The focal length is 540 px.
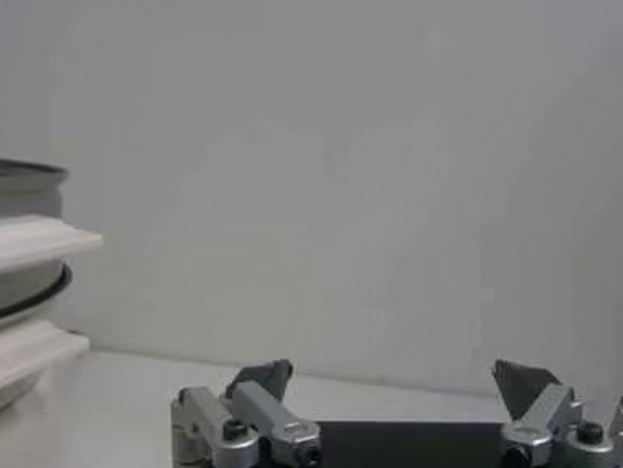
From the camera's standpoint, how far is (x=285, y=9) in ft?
1.830

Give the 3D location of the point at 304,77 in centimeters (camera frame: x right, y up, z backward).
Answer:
(-0.5, 16.2, -56.2)

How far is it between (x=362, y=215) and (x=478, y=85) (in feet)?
0.581

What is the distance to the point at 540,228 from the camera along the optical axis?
0.534 meters

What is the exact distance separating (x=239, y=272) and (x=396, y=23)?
0.310 metres

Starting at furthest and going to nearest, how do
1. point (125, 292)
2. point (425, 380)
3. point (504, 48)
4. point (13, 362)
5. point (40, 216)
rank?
point (125, 292) → point (425, 380) → point (504, 48) → point (40, 216) → point (13, 362)

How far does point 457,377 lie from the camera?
1.868 feet

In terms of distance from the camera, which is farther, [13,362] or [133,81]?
[133,81]

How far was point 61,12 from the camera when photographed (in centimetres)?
60.5

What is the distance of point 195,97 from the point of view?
1.931 feet

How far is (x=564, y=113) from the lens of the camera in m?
0.514

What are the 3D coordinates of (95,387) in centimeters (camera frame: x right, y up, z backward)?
(-21.2, -15.2, -55.1)

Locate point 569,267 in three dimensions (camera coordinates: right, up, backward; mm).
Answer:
(270, -35, -533)

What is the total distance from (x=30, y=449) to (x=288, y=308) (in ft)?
0.990

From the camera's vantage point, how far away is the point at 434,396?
0.553m

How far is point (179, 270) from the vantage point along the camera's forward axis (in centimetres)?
61.8

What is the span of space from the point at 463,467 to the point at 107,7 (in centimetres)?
60.3

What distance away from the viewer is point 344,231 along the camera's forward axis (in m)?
0.575

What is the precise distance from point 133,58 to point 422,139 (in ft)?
1.052

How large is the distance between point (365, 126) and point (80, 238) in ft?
1.086

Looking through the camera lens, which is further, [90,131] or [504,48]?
[90,131]

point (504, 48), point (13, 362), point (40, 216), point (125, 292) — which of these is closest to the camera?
point (13, 362)

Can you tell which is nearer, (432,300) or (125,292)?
(432,300)
